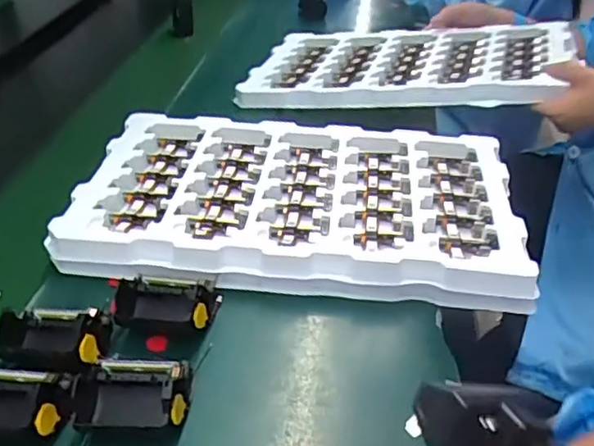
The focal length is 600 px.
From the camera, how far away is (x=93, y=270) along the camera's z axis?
540 millimetres

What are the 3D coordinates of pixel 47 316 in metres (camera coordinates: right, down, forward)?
(-0.197, 0.074, 0.483)

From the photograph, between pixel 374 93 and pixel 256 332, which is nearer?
pixel 256 332

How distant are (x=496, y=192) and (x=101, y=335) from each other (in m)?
0.388

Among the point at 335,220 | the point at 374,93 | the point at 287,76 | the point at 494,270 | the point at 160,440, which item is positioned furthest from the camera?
the point at 287,76

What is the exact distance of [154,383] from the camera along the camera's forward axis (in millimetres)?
433

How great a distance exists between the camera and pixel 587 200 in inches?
33.40

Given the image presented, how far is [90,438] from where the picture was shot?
40.5 centimetres

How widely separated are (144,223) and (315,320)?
0.615 feet

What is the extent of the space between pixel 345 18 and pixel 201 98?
0.494 m

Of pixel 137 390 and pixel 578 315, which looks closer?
pixel 137 390

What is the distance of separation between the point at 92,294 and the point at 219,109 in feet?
1.275

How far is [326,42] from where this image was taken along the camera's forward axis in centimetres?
94.4

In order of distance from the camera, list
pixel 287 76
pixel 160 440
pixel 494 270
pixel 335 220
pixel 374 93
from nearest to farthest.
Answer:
1. pixel 160 440
2. pixel 494 270
3. pixel 335 220
4. pixel 374 93
5. pixel 287 76

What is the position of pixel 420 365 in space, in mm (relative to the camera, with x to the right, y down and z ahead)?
(97, 111, 468)

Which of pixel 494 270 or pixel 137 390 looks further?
pixel 494 270

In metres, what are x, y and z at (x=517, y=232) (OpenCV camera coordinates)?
(0.200, 0.009, 0.539)

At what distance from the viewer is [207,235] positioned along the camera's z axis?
541 millimetres

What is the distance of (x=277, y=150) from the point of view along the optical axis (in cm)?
66.2

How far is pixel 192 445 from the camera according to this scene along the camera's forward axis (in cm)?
40.9

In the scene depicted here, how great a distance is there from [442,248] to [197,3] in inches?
33.15

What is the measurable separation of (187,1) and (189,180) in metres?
0.686

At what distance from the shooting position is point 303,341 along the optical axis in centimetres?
48.6
